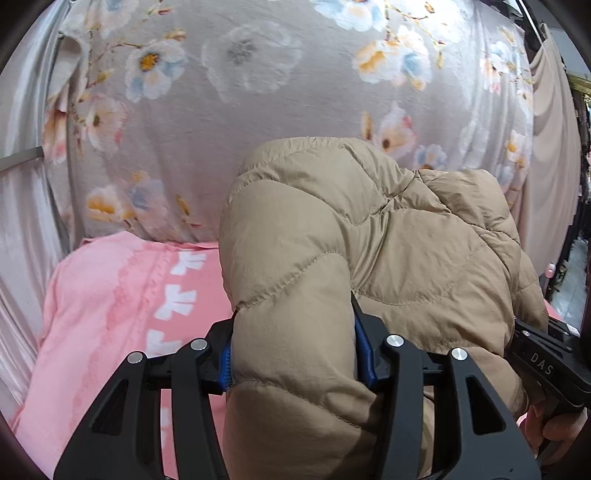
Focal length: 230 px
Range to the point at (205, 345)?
7.3 cm.
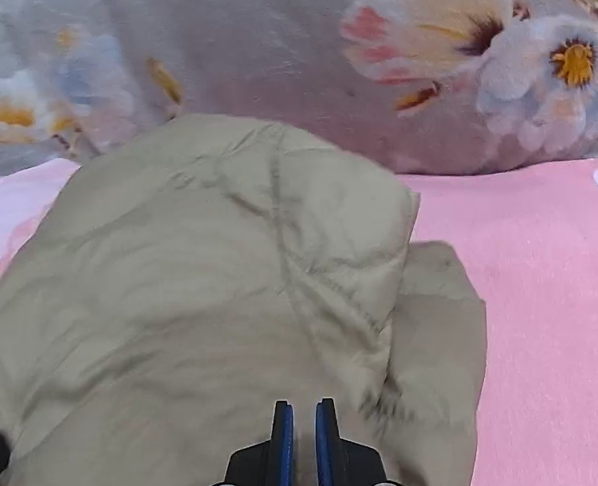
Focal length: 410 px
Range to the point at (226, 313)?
15.7 cm.
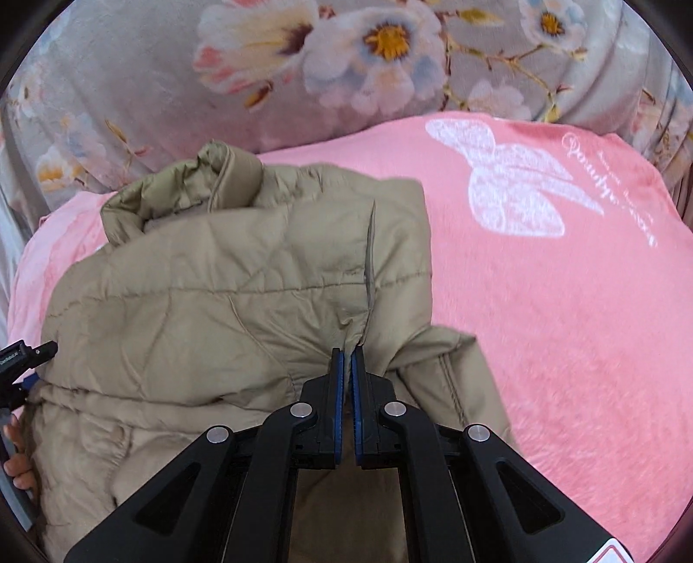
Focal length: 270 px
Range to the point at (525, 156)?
29.2 cm.
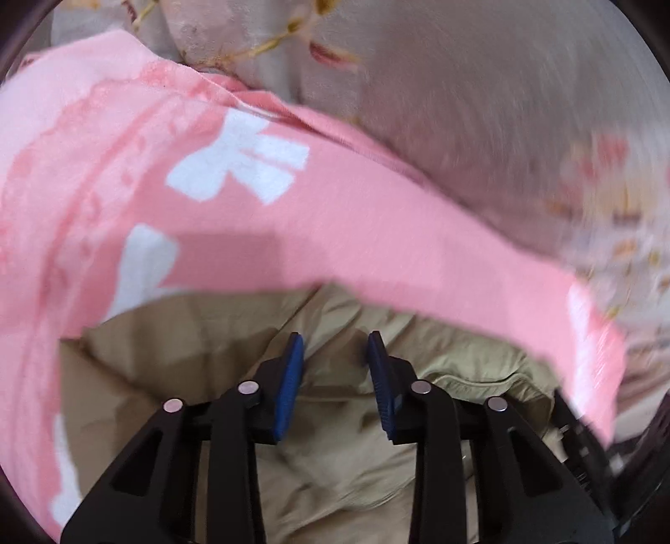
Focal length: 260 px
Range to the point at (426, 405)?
6.6 cm.
